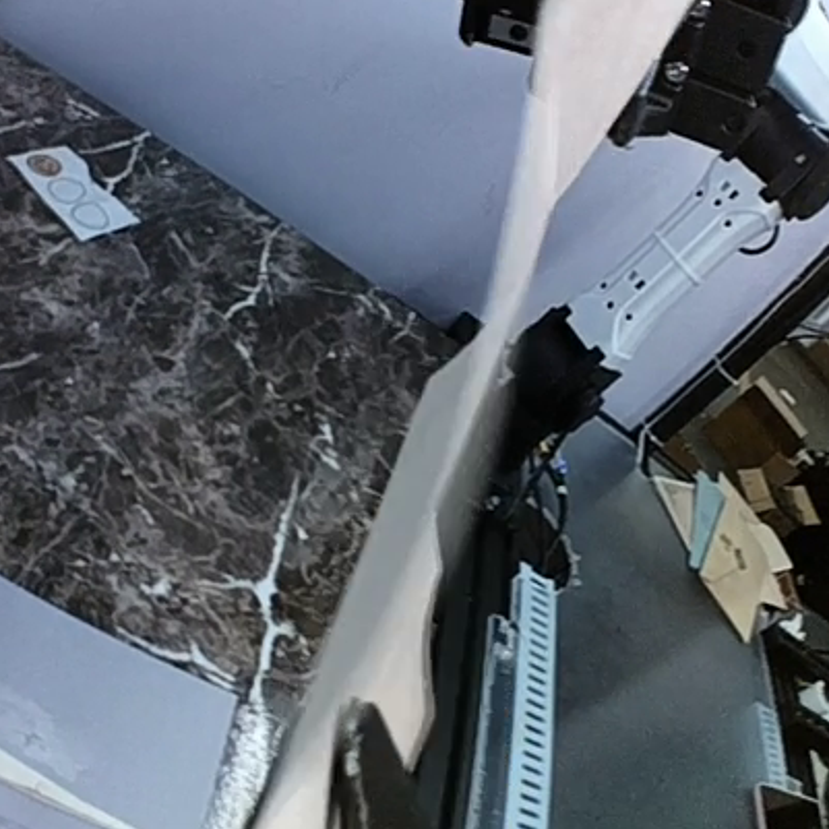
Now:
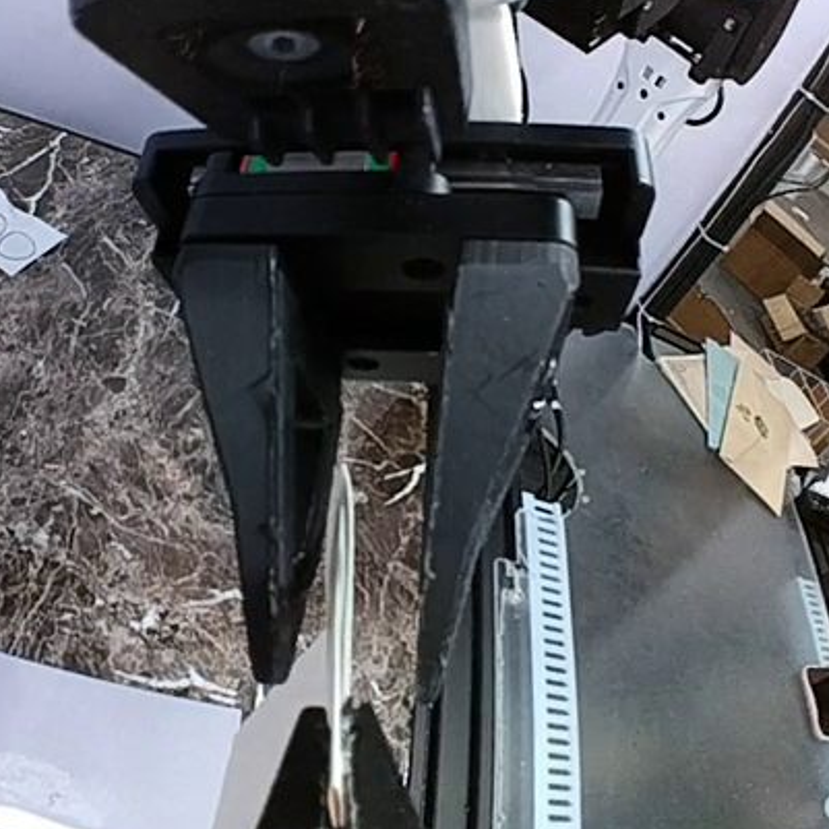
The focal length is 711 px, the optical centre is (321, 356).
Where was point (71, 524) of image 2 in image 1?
[100, 477]
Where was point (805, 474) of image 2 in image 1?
[773, 612]
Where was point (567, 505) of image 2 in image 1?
[560, 583]
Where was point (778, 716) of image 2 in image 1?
[728, 824]
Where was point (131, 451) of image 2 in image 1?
[169, 427]
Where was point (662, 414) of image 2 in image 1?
[651, 526]
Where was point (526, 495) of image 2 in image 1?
[524, 564]
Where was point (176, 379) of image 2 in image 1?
[221, 375]
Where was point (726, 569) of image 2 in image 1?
[694, 678]
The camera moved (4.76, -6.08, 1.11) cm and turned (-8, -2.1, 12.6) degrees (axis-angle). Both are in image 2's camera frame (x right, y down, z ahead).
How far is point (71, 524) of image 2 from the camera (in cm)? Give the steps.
Same point in image 1: (100, 477)
Lens distortion: too large to triangulate
Estimated depth ≈ 40.3 cm
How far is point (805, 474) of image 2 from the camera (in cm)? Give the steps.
Same point in image 1: (773, 612)
Lens distortion: too large to triangulate
Estimated depth ≈ 74.7 cm
